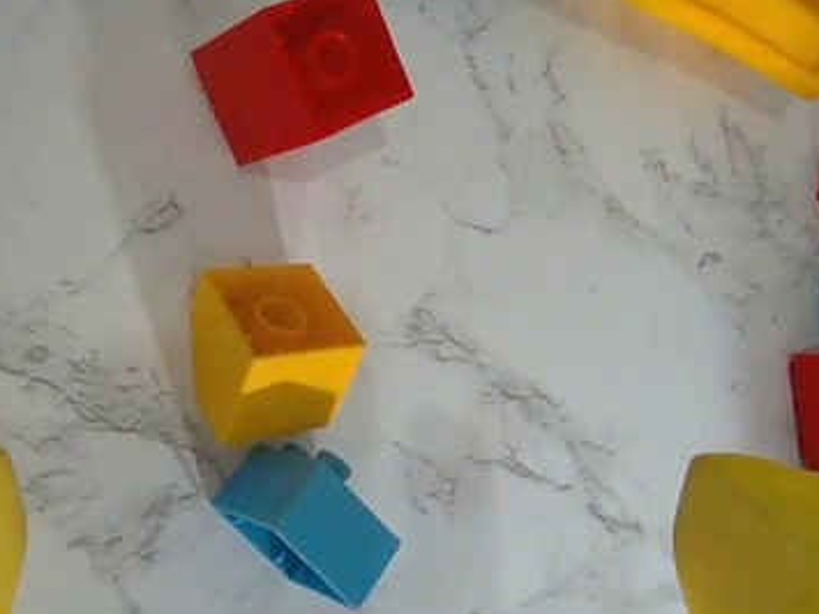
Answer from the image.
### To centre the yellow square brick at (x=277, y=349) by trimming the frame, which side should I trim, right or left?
Right

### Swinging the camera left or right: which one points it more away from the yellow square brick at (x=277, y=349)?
Right

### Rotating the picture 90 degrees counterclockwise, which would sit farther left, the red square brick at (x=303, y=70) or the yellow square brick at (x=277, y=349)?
The red square brick

